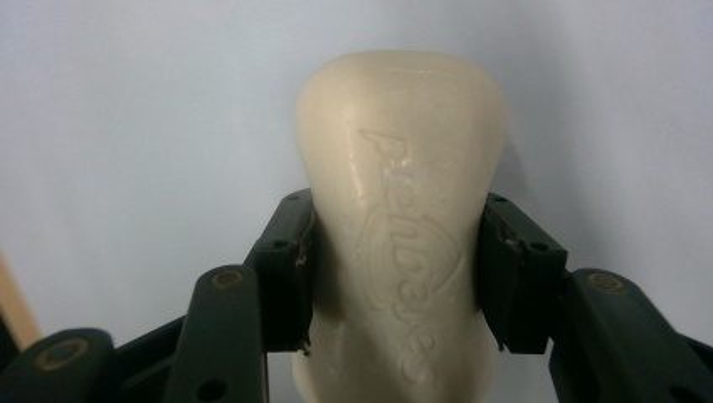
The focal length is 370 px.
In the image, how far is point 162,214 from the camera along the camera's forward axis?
0.467 feet

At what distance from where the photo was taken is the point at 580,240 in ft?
0.46

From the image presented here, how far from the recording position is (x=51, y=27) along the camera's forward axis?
0.451 ft

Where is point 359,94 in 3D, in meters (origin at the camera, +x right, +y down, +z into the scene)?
(0.001, -0.020, 0.067)

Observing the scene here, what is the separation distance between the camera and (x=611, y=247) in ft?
0.46

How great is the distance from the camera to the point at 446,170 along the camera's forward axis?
0.221ft

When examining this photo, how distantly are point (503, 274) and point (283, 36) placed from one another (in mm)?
114

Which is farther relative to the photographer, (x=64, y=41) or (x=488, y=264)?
(x=64, y=41)

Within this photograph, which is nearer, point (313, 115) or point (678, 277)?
point (313, 115)

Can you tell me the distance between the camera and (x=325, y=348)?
0.250 feet

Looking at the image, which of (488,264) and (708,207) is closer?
(488,264)

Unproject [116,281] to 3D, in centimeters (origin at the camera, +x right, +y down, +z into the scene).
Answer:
(-9.5, 3.2, 14.5)

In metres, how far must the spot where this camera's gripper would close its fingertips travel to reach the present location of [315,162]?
0.04

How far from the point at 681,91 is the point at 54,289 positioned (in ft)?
0.83

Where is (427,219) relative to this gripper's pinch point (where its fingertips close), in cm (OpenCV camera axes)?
(0.4, -0.3, -4.5)

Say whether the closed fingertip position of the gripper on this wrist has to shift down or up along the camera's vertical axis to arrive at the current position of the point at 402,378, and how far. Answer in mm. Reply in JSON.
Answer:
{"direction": "down", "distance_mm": 28}

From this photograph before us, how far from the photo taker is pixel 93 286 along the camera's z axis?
14.5cm

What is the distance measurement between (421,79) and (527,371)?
13.1 cm

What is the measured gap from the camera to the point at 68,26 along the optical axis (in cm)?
13.7

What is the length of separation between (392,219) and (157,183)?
0.370 feet

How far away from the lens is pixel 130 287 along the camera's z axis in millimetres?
145

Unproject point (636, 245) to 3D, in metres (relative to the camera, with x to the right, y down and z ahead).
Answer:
(0.108, 0.017, 0.140)

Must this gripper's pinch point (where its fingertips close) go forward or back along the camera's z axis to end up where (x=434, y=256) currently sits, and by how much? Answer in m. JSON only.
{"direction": "back", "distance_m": 0.044}

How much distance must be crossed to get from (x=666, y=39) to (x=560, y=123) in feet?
0.16

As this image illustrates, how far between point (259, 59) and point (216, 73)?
0.057 ft
